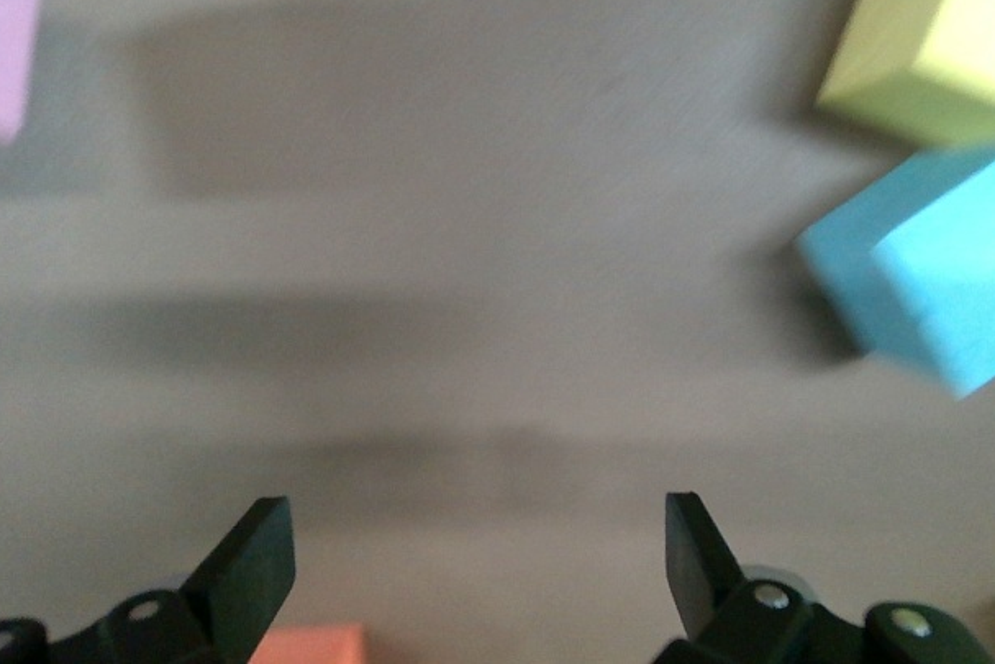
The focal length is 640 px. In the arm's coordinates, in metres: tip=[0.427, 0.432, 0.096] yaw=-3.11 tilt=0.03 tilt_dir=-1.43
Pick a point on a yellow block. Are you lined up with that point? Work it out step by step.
Yellow block: pixel (940, 58)
Where the gripper would land: (496, 395)
Error right in the picture ≈ 0.141 m
Error up in the picture ≈ 0.121 m
Picture right, in the arm's axes = (cos(yaw), sin(yaw)) = (cos(-3.11), sin(-3.11)) = (-1.000, -0.032)
Picture up, in the arm's axes = (-sin(yaw), cos(yaw)) = (0.032, -1.000)
Move = error right × picture right + error up × picture up = 0.141 × (-1.000, -0.032) + 0.121 × (0.032, -1.000) = (-0.137, -0.126) m
Target = tip + move = (0.427, 0.432) + (-0.137, -0.126) = (0.290, 0.306) m
Distance to move = √((-0.137)² + (-0.126)²) = 0.186 m
Lined up (within 0.02 m)? 0.186 ≥ 0.02, so no
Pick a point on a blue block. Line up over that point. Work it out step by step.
Blue block: pixel (930, 261)
Where the gripper would land: (496, 395)
Error right in the picture ≈ 0.144 m
Error up in the picture ≈ 0.057 m
Picture right, in the arm's axes = (cos(yaw), sin(yaw)) = (cos(-3.11), sin(-3.11)) = (-1.000, -0.032)
Picture up, in the arm's axes = (-sin(yaw), cos(yaw)) = (0.032, -1.000)
Move = error right × picture right + error up × picture up = 0.144 × (-1.000, -0.032) + 0.057 × (0.032, -1.000) = (-0.142, -0.062) m
Target = tip + move = (0.427, 0.432) + (-0.142, -0.062) = (0.285, 0.370) m
Distance to move = √((-0.142)² + (-0.062)²) = 0.155 m
Lined up before the move (within 0.02 m)? 0.155 ≥ 0.02, so no
